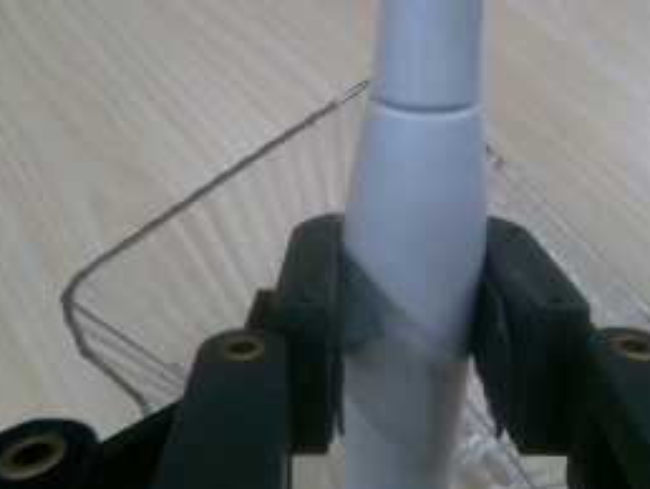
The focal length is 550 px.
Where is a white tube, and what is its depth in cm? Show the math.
Pixel: (416, 215)
Edges: (346, 221), (484, 221)
Apparent size = 484 - 346 = 138 px
True size ≈ 2.2 cm
Distance = focal length * true size / apparent size = 550 * 2.2 / 138 = 8.8 cm
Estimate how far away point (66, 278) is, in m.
0.229
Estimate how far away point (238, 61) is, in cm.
28.7
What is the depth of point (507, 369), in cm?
7.8
